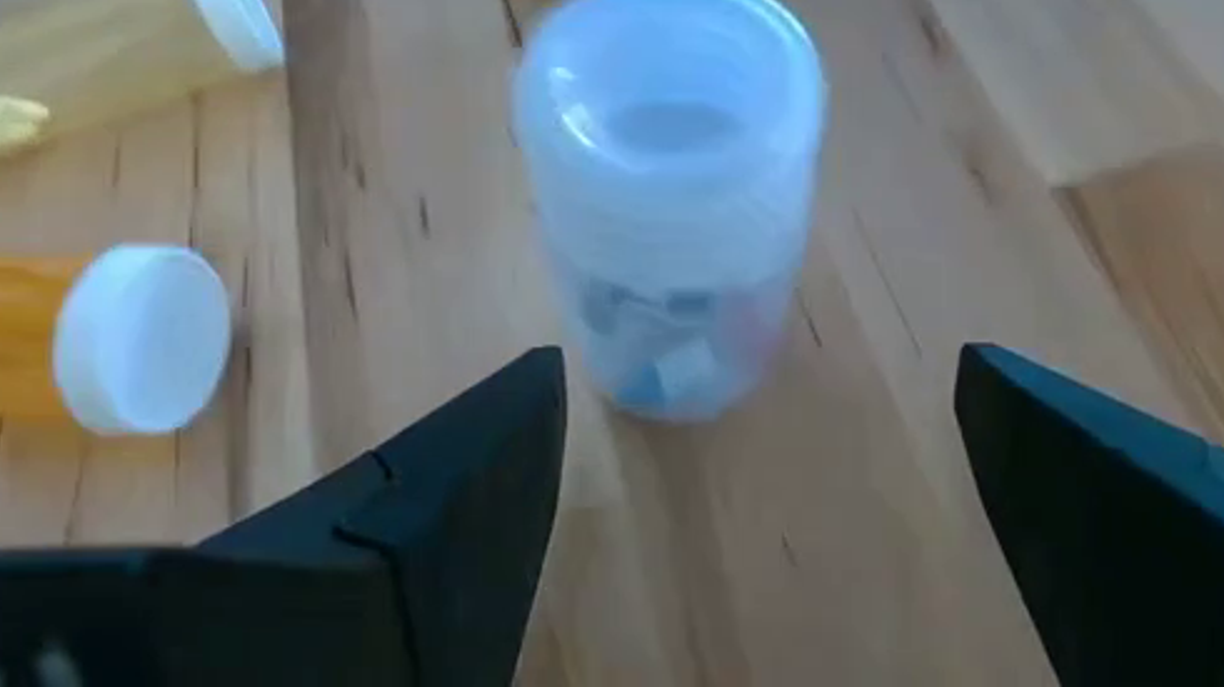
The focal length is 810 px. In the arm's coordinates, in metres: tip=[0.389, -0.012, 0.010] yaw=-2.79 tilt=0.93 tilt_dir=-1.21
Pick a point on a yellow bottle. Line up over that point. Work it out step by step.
Yellow bottle: at (86, 338)
Where the gripper would land: (778, 376)
Offset right in the image ≈ -0.090 m
Offset up in the image ≈ 0.001 m
Image right, in the arm's axes = (cos(yaw), sin(yaw)) = (cos(-2.79), sin(-2.79)) = (-0.939, -0.344)
Image up, in the arm's axes = (-sin(yaw), cos(yaw)) = (0.344, -0.939)
Move = offset right · image right + offset up · image up = -0.090 · (-0.939, -0.344) + 0.001 · (0.344, -0.939) = (0.085, 0.030) m
Target = tip + move = (0.389, -0.012) + (0.085, 0.030) = (0.474, 0.018) m
Distance to move = √(0.085² + 0.030²) = 0.090 m
Already lined up (within 0.02 m)? 0.090 ≥ 0.02, so no
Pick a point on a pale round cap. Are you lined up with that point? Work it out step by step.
Pale round cap: at (146, 316)
Where the gripper would land: (778, 376)
Offset right in the image ≈ -0.088 m
Offset up in the image ≈ 0.008 m
Image right, in the arm's axes = (cos(yaw), sin(yaw)) = (cos(-2.79), sin(-2.79)) = (-0.939, -0.344)
Image up, in the arm's axes = (-sin(yaw), cos(yaw)) = (0.344, -0.939)
Move = offset right · image right + offset up · image up = -0.088 · (-0.939, -0.344) + 0.008 · (0.344, -0.939) = (0.085, 0.023) m
Target = tip + move = (0.389, -0.012) + (0.085, 0.023) = (0.474, 0.011) m
Distance to move = √(0.085² + 0.023²) = 0.088 m
Lined up (within 0.02 m)? 0.088 ≥ 0.02, so no
